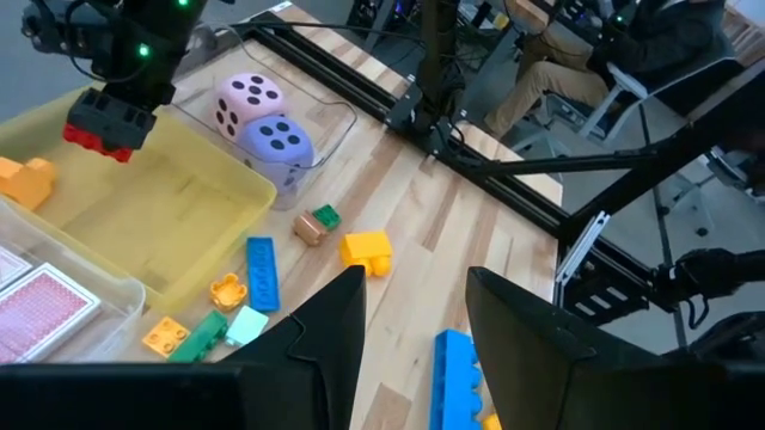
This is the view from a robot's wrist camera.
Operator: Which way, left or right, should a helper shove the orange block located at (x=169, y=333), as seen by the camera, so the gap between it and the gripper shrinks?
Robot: Right.
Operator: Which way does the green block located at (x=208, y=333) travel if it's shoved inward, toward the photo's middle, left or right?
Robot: Right.
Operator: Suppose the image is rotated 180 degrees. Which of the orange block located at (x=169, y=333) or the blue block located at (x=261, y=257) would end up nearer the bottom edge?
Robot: The blue block.
